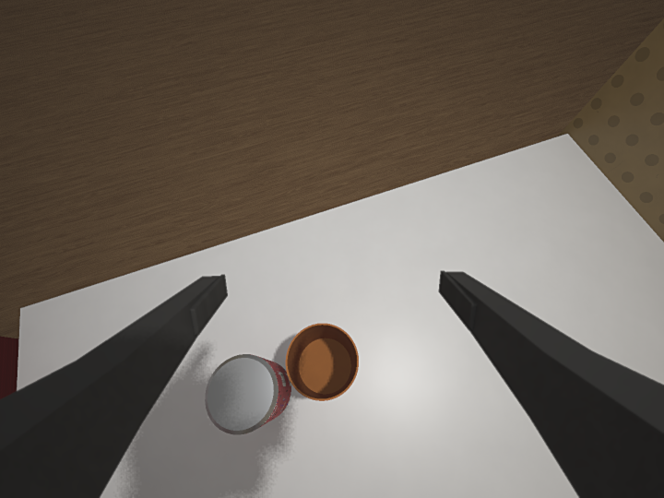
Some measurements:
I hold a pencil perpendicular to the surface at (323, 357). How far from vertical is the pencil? ~0 deg
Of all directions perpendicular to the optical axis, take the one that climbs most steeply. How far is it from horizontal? ~24 deg
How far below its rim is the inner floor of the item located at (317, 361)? ~100 mm
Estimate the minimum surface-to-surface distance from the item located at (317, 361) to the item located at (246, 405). ~11 mm
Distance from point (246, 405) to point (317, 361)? ~134 mm
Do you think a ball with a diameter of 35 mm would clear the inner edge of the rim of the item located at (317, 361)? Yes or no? yes
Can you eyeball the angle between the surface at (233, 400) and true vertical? ~90 deg
